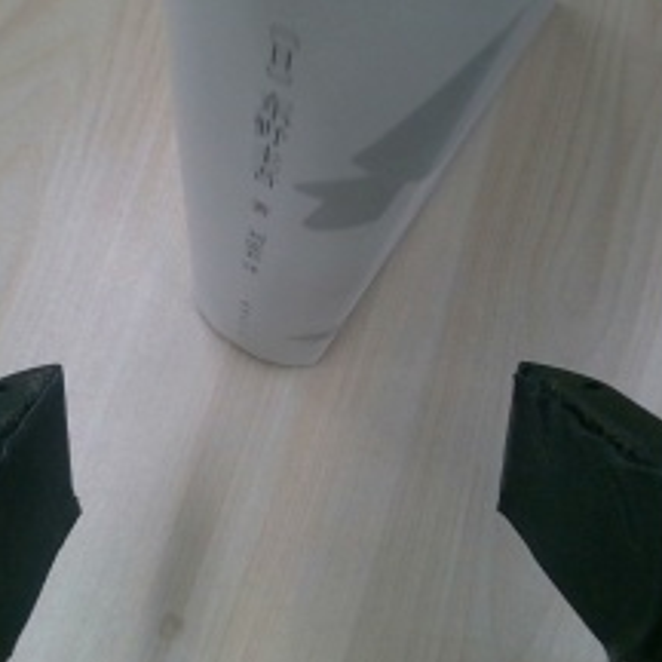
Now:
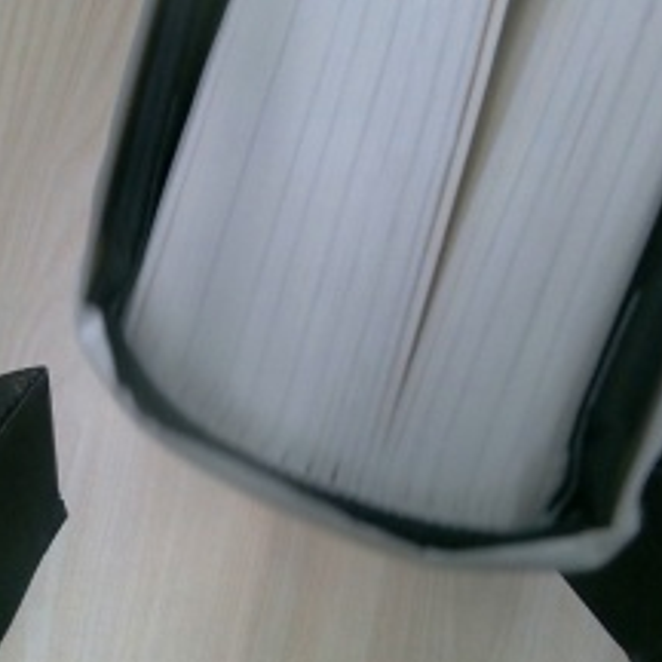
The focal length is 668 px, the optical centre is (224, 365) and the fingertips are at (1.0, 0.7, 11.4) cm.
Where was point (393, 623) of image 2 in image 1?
[403, 564]
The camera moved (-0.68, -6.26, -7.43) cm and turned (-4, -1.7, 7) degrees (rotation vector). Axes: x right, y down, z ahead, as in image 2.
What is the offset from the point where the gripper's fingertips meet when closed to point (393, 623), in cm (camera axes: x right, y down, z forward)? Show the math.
In image 1: (403, 564)
Lens distortion: small
Corrected for the turn = (403, 564) rotated by (4, 1.7, -7) degrees = (441, 492)
Shift in y = 492 - 623 = -131 px
Pixels from centre = 492 - 365 = 127 px
Depth = (focal length * move down - pixels from centre * move ahead) / shift = (668 * (-6.26) - 127 * (-7.43)) / (-131) = (-4181.68 - (-943.61)) / (-131) = -3238.07 / (-131) = 24.7 cm
Right of the camera = (x - centre x) * depth / focal length = (393 - 224) * 24.7 / 668 = 6.2 cm
Down from the camera = (y - centre y) * depth / focal length = (623 - 365) * 24.7 / 668 = 9.5 cm
From the fingertips = (right, down, depth) - fingertips = (6.2, 9.5, 24.7) - (1.0, 0.7, 11.4) = (5.2, 8.8, 13.3) cm
Is that point where the fingertips would close? no
